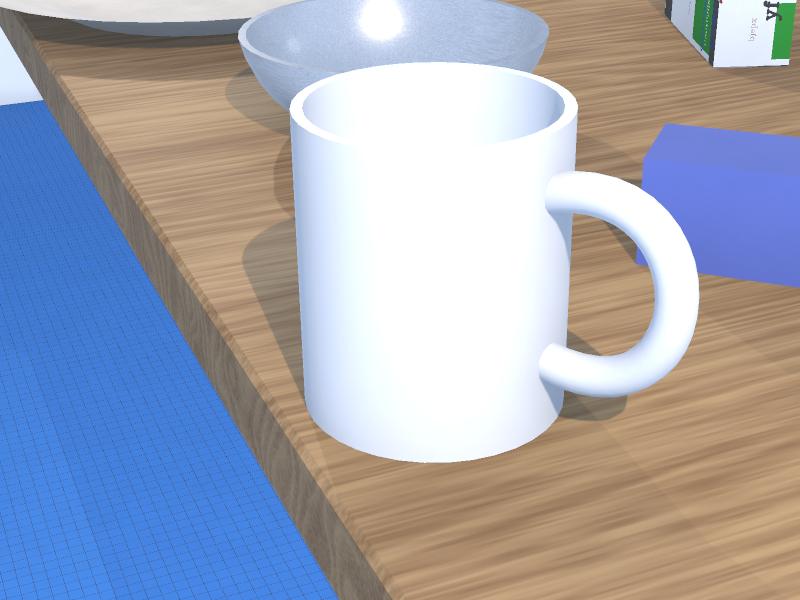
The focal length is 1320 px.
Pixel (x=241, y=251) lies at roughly 435 mm from the camera.
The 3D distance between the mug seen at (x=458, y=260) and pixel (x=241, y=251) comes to 152 mm.
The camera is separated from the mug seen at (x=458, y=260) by 298 mm.
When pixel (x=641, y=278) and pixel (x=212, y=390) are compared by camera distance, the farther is pixel (x=212, y=390).
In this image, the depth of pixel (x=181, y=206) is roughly 470 mm.
